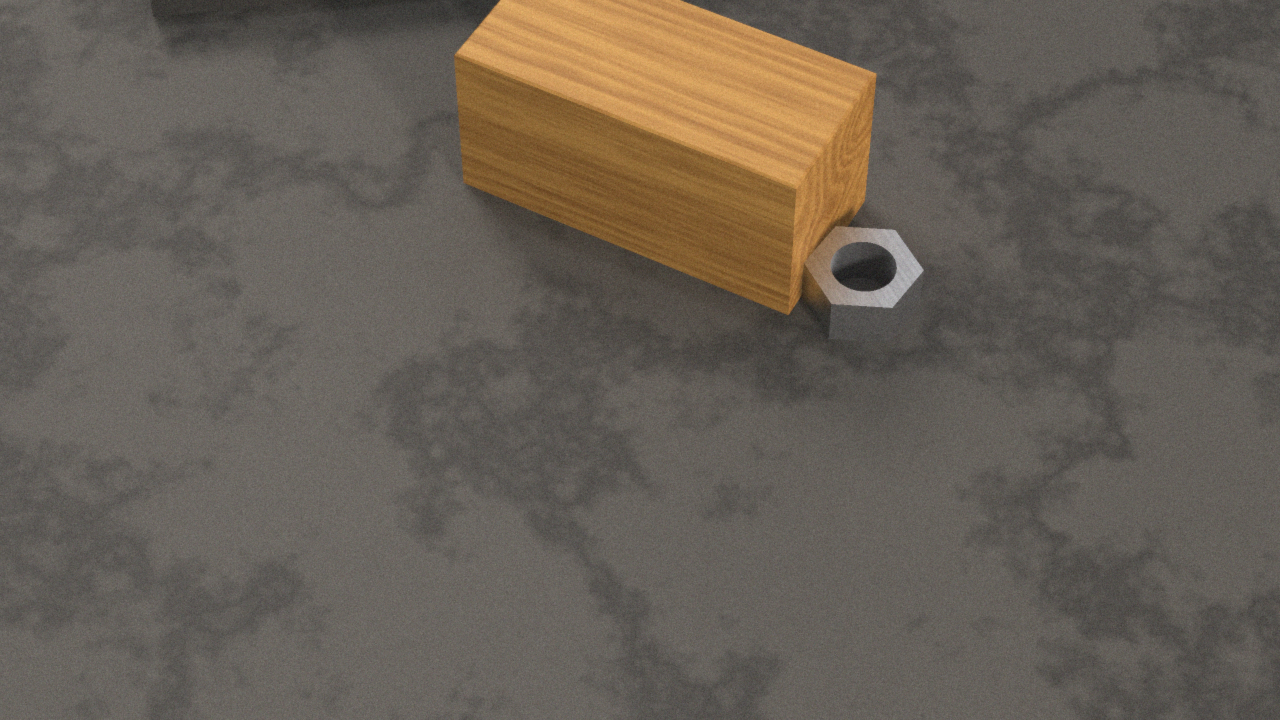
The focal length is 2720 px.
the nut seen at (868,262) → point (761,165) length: 5 cm
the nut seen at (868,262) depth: 68 cm
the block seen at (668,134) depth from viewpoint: 65 cm
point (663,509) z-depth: 64 cm
